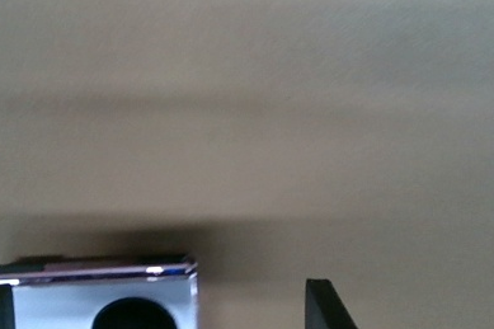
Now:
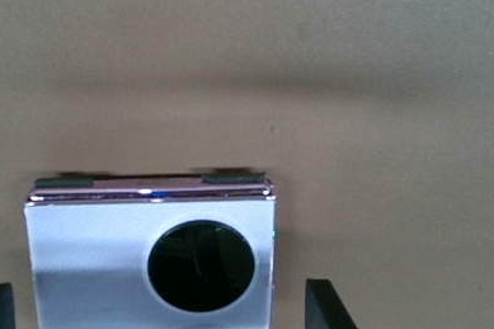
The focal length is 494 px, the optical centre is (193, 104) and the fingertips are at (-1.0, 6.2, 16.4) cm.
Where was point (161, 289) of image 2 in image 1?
out of view
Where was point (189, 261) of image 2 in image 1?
out of view
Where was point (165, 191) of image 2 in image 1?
[103, 272]
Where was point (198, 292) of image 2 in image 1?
out of view
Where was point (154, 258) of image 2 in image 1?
[96, 328]
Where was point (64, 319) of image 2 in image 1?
out of view
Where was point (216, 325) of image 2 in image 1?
out of view
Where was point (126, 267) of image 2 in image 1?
out of view
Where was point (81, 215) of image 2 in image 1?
[34, 295]
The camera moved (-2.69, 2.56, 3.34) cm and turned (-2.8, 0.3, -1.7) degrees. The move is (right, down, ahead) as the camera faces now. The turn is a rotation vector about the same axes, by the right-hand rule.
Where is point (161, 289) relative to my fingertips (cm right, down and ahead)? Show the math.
In image 1: out of view, so can't triangulate
Estimated depth ~ 15.2 cm
Right of the camera = (x - centre x) * depth / focal length = (161 - 193) * 15.2 / 494 = -1.0 cm
Down from the camera = (y - centre y) * depth / focal length = (289 - 104) * 15.2 / 494 = 5.7 cm
From the fingertips = (right, down, depth) - fingertips = (-1.0, 5.7, 15.2) - (-1.0, 6.2, 16.4) = (0.0, -0.5, -1.2) cm
Is that point where the fingertips would close? yes
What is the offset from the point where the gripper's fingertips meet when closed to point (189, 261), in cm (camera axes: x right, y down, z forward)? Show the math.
In image 1: out of view, so can't triangulate
Estimated depth ~ 14.9 cm
Right of the camera = (x - centre x) * depth / focal length = (189 - 193) * 14.9 / 494 = -0.1 cm
Down from the camera = (y - centre y) * depth / focal length = (261 - 104) * 14.9 / 494 = 4.7 cm
From the fingertips = (right, down, depth) - fingertips = (-0.1, 4.7, 14.9) - (-1.0, 6.2, 16.4) = (0.9, -1.5, -1.5) cm
Is that point where the fingertips would close? maybe
